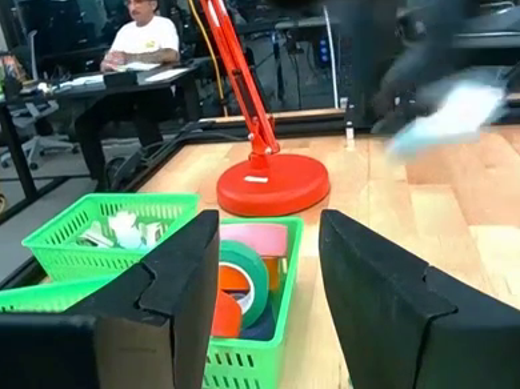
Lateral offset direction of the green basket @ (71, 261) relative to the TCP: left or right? Left, that's it.
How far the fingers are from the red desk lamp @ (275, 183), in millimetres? 438 millimetres in a straight line.
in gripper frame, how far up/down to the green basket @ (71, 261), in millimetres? The gripper's vertical error to the green basket @ (71, 261), expressed in its own frame, is 187 millimetres down.
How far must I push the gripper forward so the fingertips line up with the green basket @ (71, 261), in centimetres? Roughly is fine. Roughly 26 centimetres ahead of the tips.
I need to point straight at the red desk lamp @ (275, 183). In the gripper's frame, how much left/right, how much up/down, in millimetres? The gripper should go 48 millimetres to the right and 166 millimetres down.
